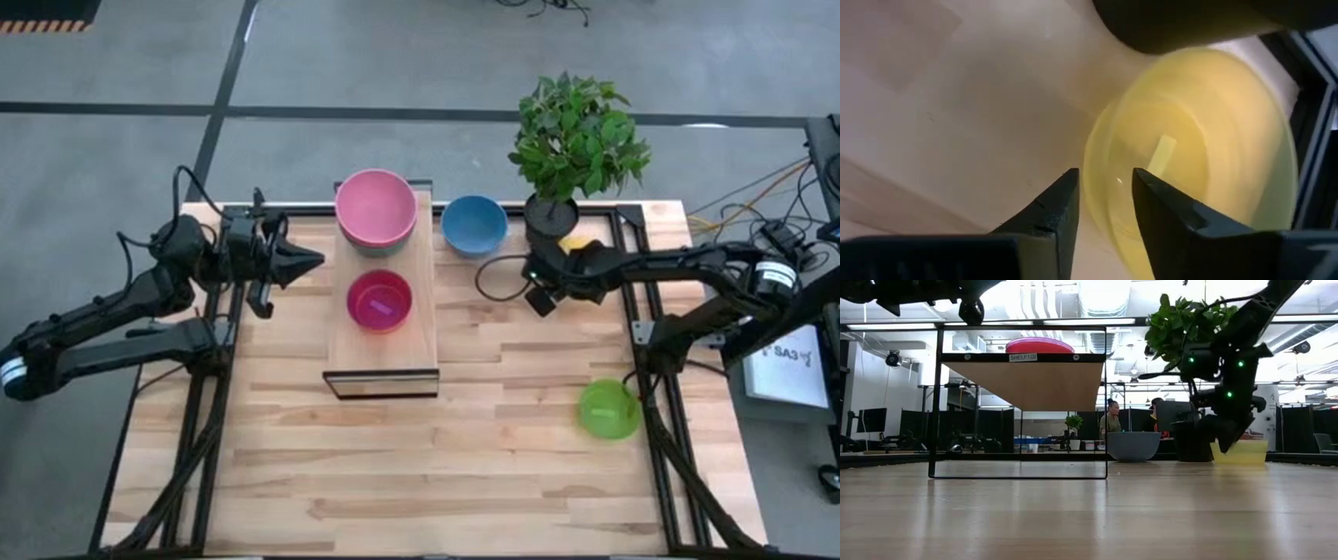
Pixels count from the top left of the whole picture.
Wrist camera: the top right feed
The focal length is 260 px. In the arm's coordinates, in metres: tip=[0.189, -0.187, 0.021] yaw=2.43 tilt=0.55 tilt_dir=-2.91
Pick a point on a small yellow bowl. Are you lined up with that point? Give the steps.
Small yellow bowl: at (1190, 156)
Spot straight below the gripper: (1083, 178)
Offset right in the image ≈ 0.082 m
Offset up in the image ≈ 0.014 m
Image right, in the arm's axes = (cos(yaw), sin(yaw)) = (cos(2.43), sin(2.43)) = (-0.757, 0.653)
Image up, in the arm's axes = (-sin(yaw), cos(yaw)) = (-0.653, -0.757)
Move = offset right * image right + offset up * image up = 0.082 * (-0.757, 0.653) + 0.014 * (-0.653, -0.757) = (-0.071, 0.043) m
Goal = tip + move = (0.189, -0.187) + (-0.071, 0.043) = (0.118, -0.144) m
Distance to move = sqrt((-0.071)^2 + 0.043^2) = 0.083 m
Lined up (within 0.02 m)? 0.083 >= 0.02, so no
